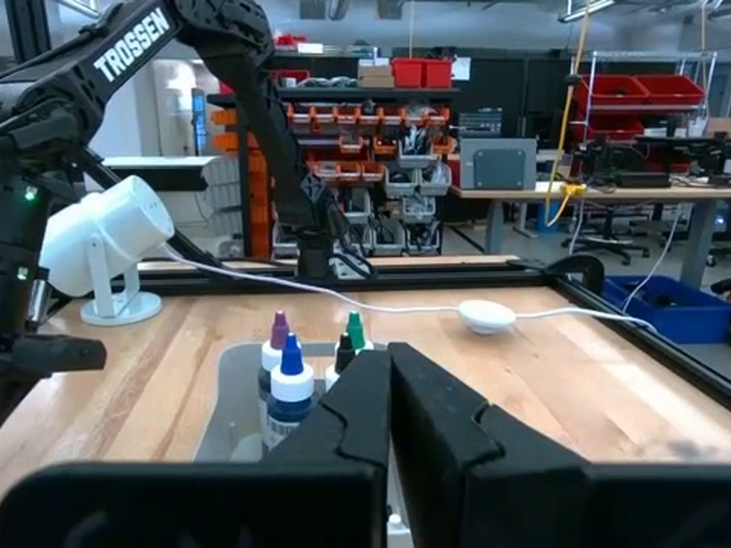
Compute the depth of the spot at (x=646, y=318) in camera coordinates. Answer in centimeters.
approx. 235.3 centimeters
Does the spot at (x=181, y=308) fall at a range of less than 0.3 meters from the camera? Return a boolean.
false
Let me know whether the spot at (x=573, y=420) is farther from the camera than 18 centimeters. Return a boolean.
true
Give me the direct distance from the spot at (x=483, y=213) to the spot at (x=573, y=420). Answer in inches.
approx. 96.0 inches
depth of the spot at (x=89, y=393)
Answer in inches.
approx. 18.0 inches
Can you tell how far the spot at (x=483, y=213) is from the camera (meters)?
approx. 2.784 meters
